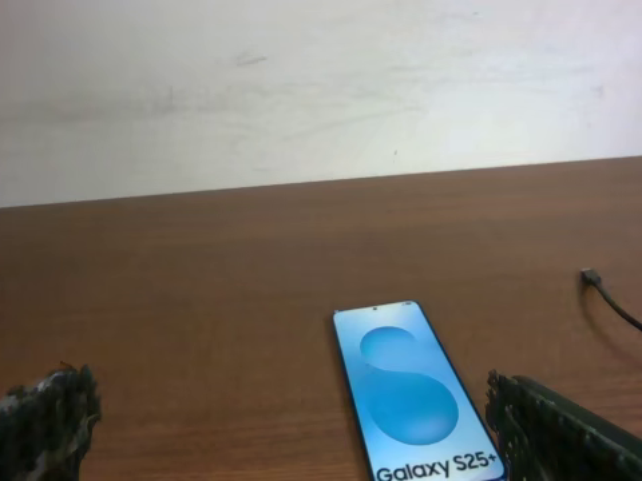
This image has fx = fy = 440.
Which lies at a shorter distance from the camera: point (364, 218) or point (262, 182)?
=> point (364, 218)
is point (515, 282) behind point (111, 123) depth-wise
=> nope
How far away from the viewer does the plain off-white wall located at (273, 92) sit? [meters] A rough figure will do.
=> 0.56 m
